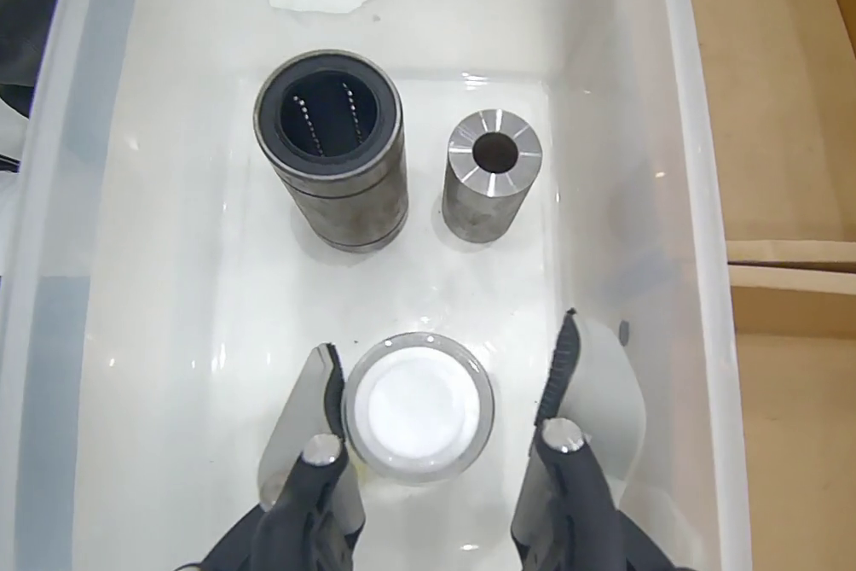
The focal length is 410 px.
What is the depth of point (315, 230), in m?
0.194
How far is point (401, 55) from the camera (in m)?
0.205
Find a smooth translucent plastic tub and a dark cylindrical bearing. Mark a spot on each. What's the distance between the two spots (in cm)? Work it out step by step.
Smooth translucent plastic tub: at (169, 294), depth ≈ 17.6 cm
Dark cylindrical bearing: at (328, 113), depth ≈ 15.8 cm
Difference across the image ≈ 10.3 cm
Depth difference = 17.6 − 15.8 = 1.8 cm
Distance = √(difference across the image² + depth difference²) = √(10.3² + 1.8²) = 10.5 cm
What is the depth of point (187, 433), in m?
0.182
